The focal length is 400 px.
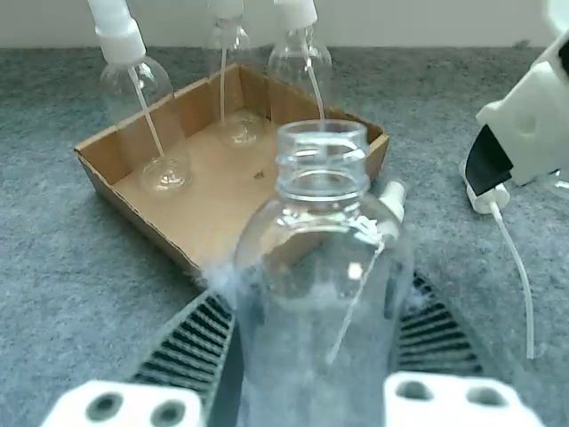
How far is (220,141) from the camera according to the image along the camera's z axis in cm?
33.3

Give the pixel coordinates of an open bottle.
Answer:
(323,169)

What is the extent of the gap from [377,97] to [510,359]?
246 mm

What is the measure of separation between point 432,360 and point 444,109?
1.027ft

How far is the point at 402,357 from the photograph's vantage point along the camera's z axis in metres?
0.093

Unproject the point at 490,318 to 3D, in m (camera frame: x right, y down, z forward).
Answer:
(0.117, 0.060, 0.228)

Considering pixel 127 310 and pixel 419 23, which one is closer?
pixel 127 310

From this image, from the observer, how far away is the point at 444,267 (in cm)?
25.0

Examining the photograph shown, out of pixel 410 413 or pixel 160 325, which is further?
pixel 160 325

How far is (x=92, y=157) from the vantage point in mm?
278

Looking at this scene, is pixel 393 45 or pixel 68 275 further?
pixel 393 45

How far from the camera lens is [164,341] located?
9.6cm

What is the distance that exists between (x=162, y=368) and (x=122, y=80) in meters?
0.190

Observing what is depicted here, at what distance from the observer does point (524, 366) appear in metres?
0.210

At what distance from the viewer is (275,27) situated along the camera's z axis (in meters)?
0.420

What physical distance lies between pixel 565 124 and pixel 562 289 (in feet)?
0.399

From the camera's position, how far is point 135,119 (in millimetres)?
247

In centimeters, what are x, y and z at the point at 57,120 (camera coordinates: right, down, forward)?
(-20.5, -8.3, 36.4)
